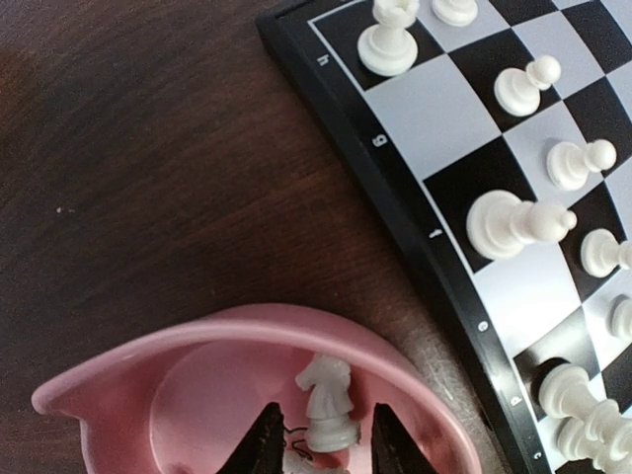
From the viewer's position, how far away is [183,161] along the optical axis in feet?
0.367

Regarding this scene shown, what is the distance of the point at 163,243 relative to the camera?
113 mm

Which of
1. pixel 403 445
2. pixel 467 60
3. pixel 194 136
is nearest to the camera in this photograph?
pixel 403 445

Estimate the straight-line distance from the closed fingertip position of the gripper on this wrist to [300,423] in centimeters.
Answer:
1.4

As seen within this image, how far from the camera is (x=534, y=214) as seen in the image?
62 mm

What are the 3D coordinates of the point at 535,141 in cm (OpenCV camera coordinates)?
(6.8, -3.4, 8.9)

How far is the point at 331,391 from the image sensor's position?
92 mm

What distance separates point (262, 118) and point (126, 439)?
0.127m

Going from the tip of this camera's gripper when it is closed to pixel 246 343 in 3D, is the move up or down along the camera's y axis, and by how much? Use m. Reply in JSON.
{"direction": "up", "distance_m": 0.022}

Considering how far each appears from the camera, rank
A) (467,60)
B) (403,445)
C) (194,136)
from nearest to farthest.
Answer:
(403,445)
(467,60)
(194,136)

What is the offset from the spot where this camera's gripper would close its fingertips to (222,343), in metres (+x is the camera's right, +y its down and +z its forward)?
(-0.034, -0.022, 0.008)

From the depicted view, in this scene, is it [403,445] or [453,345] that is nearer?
[403,445]

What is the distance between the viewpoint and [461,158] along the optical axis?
0.090 meters

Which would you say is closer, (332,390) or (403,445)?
(403,445)

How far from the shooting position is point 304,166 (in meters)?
0.110

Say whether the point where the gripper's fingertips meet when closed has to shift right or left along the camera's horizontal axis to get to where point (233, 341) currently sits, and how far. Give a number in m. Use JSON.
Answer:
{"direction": "left", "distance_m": 0.031}

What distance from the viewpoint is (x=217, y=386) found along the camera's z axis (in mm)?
103

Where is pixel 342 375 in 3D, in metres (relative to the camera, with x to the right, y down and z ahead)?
(0.005, 0.038, 0.094)

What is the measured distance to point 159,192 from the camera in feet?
0.370

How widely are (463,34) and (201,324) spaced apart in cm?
11.8

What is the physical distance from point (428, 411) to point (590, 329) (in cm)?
7.2

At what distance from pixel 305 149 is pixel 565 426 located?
0.462ft

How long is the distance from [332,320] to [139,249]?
79mm

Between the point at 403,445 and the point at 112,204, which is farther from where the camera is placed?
the point at 112,204

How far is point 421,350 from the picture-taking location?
10.8 centimetres

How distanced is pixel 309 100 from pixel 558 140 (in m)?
0.083

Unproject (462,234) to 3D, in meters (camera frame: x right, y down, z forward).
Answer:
(0.040, -0.004, 0.091)
